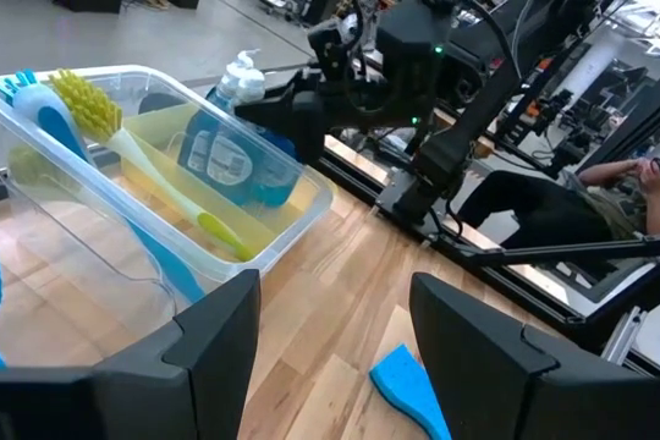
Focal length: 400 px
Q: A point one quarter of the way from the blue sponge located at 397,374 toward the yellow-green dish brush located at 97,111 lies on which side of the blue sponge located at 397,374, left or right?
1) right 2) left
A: 2
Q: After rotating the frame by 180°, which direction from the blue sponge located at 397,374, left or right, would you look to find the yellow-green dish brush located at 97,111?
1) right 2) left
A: 1
